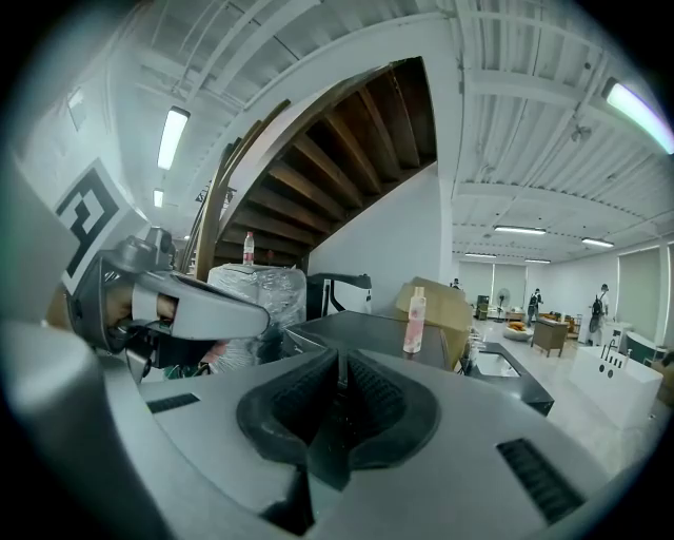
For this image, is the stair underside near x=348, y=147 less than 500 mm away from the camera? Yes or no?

No

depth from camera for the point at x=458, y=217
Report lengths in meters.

Around 2.961 m

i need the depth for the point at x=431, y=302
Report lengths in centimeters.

Around 106.8 cm

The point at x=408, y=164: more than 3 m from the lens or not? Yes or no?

No

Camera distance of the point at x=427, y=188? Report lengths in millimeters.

Around 1604 mm

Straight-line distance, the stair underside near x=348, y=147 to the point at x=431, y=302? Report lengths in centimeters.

Around 135.2 cm

